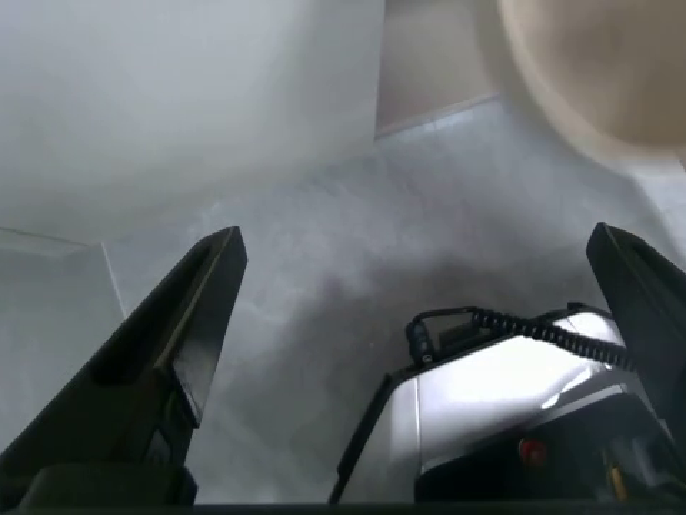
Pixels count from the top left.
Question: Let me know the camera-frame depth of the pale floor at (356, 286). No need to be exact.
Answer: 29 inches

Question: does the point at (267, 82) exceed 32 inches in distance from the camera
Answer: no

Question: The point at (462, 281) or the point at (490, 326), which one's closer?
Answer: the point at (490, 326)

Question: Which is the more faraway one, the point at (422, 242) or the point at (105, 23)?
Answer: the point at (422, 242)

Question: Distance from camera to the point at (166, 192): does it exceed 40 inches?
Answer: no

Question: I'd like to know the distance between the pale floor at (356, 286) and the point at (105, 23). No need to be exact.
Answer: 21 inches

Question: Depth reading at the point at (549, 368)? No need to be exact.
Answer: 19 inches

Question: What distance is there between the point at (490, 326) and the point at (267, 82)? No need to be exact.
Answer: 13 inches

